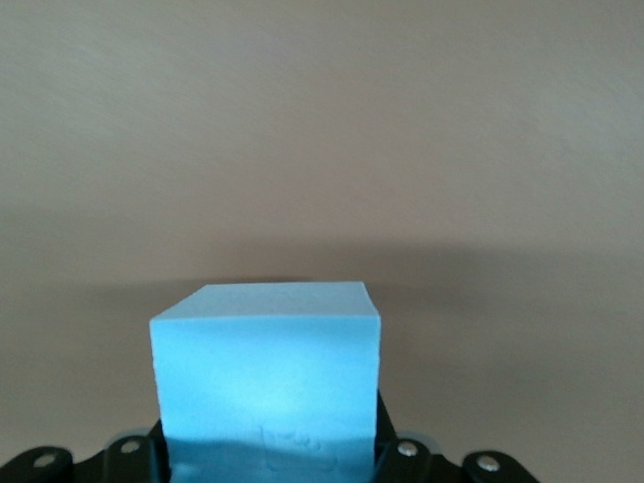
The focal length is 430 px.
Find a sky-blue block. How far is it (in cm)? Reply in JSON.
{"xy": [266, 368], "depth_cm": 11.3}
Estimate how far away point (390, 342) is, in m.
0.201
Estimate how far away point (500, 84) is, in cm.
18.4
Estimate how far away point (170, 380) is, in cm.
11.3
